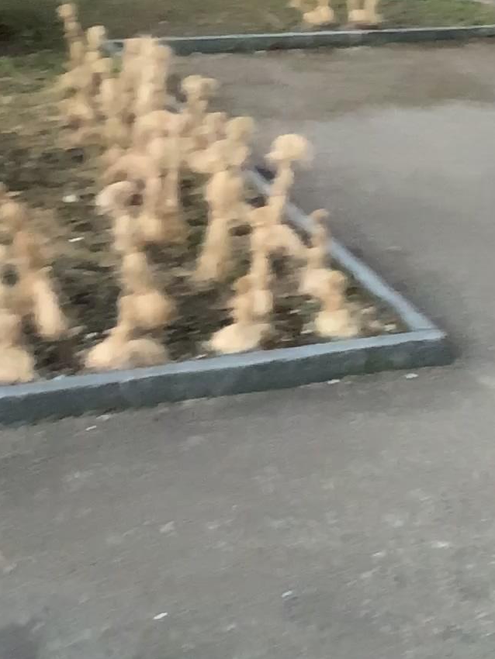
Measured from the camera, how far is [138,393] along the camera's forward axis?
11.3ft

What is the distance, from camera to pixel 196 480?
3.05 m

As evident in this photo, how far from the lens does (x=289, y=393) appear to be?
3.49 meters

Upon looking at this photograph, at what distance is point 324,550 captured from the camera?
2.76 m

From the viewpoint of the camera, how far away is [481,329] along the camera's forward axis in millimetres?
3870

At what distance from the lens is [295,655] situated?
2.43m

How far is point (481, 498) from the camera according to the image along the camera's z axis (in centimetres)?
294
